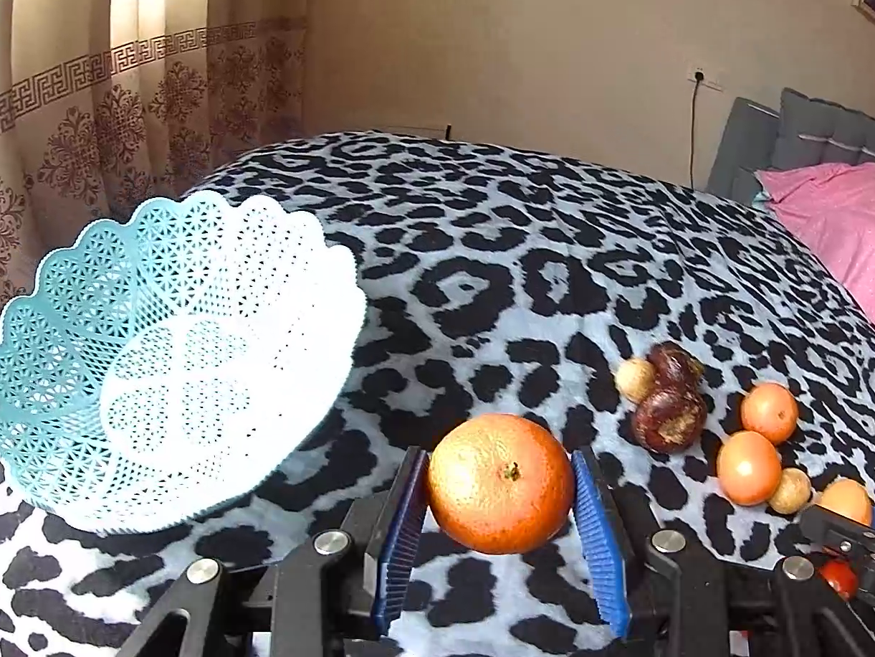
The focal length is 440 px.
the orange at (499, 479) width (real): 3.7 centimetres.
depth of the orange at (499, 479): 10.1 centimetres.
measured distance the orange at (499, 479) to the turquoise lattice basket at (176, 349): 21.2 centimetres.
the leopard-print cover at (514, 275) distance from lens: 31.2 centimetres.
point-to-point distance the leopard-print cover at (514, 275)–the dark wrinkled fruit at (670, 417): 15.3 centimetres.
